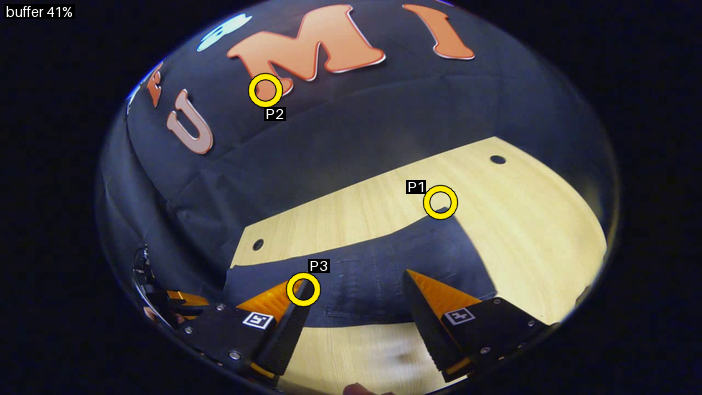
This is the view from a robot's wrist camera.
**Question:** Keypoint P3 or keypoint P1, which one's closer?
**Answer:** keypoint P3

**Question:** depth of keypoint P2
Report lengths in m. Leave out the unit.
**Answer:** 0.333

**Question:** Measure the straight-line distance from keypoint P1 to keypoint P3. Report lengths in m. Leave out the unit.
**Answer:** 0.399

